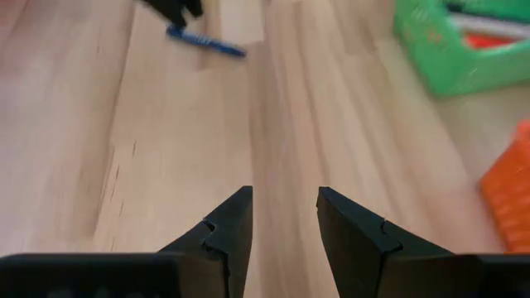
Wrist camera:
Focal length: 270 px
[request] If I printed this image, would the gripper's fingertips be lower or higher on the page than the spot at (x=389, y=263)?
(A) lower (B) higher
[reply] B
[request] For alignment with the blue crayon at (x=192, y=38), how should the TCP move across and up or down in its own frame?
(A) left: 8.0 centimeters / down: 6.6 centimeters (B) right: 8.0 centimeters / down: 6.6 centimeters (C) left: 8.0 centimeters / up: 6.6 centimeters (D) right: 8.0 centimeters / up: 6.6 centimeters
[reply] C
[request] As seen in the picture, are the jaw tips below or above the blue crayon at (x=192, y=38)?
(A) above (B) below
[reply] B
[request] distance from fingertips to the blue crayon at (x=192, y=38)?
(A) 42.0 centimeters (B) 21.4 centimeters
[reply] B
